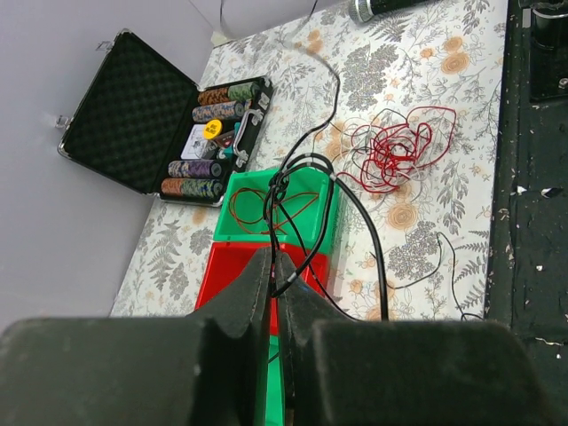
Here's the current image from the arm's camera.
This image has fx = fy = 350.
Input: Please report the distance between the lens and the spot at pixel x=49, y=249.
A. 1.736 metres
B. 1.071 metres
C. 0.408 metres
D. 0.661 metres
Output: D.
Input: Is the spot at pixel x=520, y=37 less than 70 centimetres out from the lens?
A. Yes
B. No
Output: A.
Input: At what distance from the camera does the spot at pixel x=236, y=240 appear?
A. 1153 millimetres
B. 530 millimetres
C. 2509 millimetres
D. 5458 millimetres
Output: B.
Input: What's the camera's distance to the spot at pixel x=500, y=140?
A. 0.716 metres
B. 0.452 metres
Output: B.
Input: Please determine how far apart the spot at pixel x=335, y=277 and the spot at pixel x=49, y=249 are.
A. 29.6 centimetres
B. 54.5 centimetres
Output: B.
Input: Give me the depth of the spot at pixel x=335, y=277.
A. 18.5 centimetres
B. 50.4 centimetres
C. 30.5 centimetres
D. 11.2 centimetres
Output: B.
